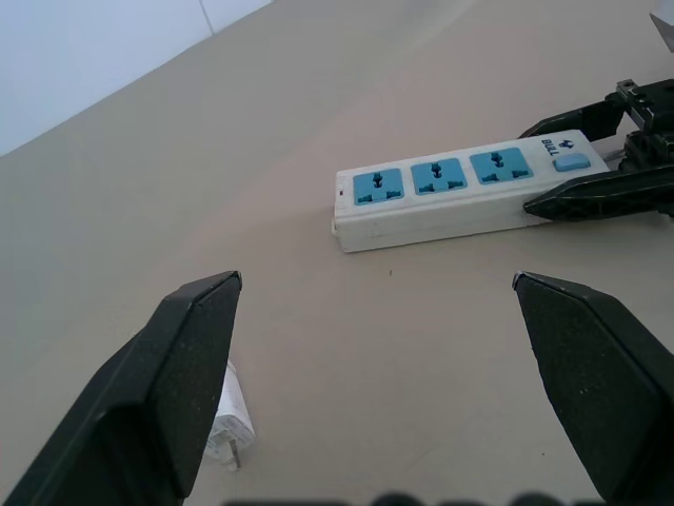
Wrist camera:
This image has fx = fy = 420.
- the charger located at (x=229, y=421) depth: 20.3 cm
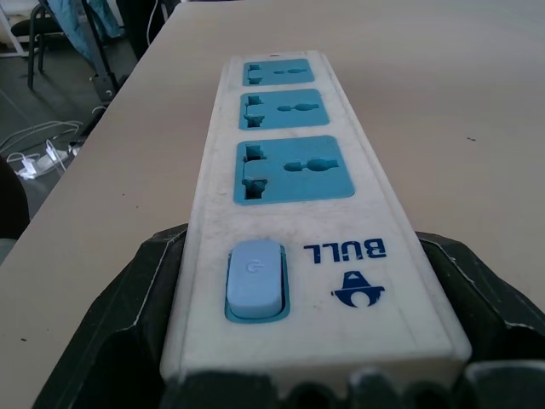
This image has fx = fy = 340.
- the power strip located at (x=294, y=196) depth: 8.9 cm
